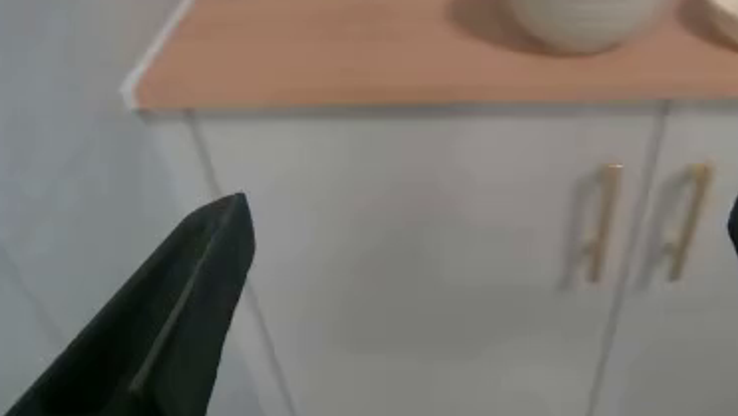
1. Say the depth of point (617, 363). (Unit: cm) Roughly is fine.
68 centimetres.
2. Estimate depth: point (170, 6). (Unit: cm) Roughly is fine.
52 centimetres.
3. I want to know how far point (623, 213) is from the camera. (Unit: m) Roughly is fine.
About 0.54 metres.
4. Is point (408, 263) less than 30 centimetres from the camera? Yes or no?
No
